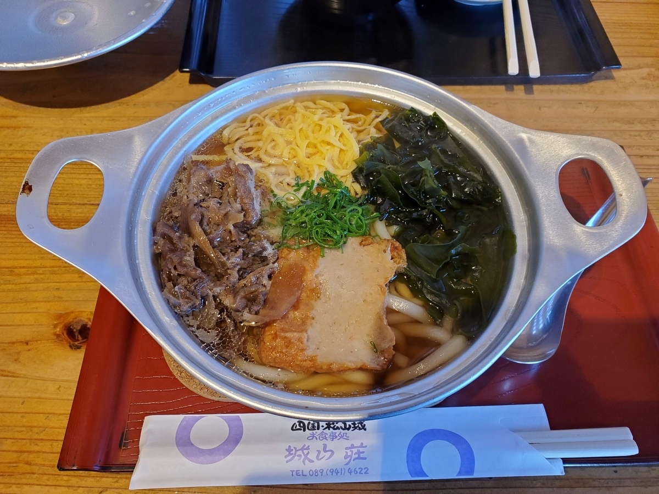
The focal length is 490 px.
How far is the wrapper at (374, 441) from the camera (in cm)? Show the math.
Endpoints: (133, 472), (561, 459)
Physical size ≈ 20.9 cm
Size in the image = √((561 - 133)² + (472 - 459)²) = 428 px
Depth = focal length × physical size / size in the image = 490 × 20.9 / 428 = 23.9 cm
